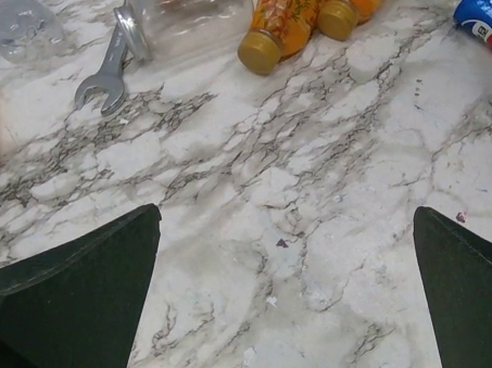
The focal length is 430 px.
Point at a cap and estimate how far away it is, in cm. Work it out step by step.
Position in the image: (260, 53)
Endpoints: (241, 41), (276, 64)
Span in the image = sqrt((276 - 241)**2 + (64 - 41)**2) = 42 px
Physical span ~ 3.9 cm
Depth = focal length * physical span / span in the image = 430 * 3.9 / 42 = 39.9 cm
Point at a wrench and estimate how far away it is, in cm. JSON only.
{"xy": [108, 80], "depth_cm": 42.2}
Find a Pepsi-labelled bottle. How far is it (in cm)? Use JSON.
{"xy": [25, 32], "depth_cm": 40.1}
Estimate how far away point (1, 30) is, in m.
0.401
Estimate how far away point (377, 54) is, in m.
0.462
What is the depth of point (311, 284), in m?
0.328
